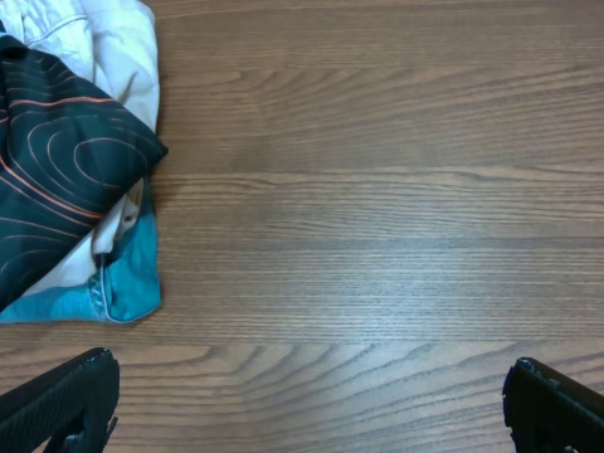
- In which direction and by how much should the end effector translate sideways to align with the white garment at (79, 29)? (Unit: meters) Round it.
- My estimate is 0.19 meters left.
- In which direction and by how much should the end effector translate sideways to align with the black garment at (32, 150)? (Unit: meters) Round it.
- My estimate is 0.18 meters left.
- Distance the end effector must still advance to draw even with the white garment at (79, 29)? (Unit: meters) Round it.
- Approximately 0.30 meters.
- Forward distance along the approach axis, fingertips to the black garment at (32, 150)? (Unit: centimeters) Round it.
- Something like 19 centimeters.
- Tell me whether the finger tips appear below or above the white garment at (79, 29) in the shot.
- The finger tips appear below the white garment at (79, 29) in the shot.
